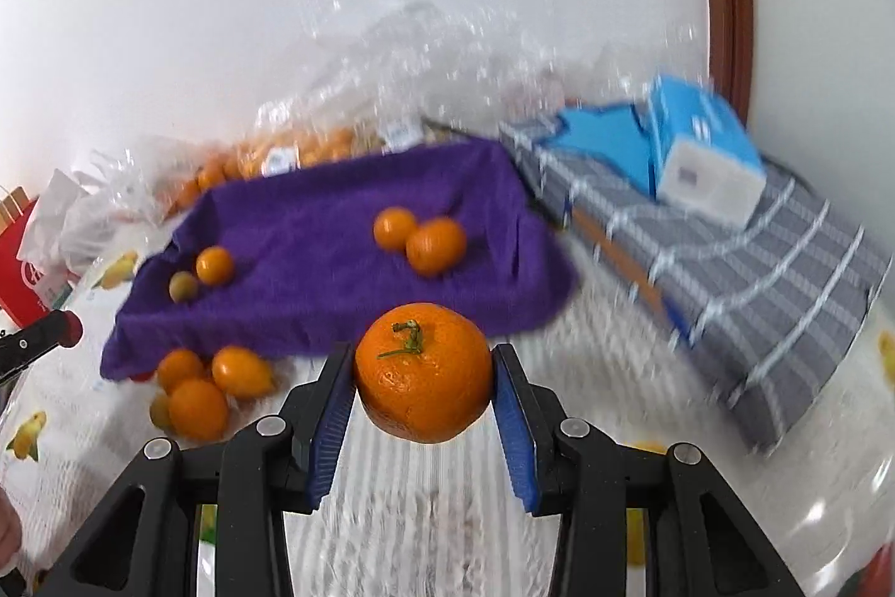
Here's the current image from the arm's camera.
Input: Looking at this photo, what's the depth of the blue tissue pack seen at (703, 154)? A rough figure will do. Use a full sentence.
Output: Measured from the camera, the blue tissue pack seen at (703, 154) is 21 centimetres away.
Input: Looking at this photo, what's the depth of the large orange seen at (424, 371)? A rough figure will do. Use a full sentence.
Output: Measured from the camera, the large orange seen at (424, 371) is 10 centimetres away.
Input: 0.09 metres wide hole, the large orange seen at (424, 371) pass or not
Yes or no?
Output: Yes.
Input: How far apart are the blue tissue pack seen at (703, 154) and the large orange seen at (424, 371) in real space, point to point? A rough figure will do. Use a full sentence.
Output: The distance of the blue tissue pack seen at (703, 154) from the large orange seen at (424, 371) is about 25 centimetres.
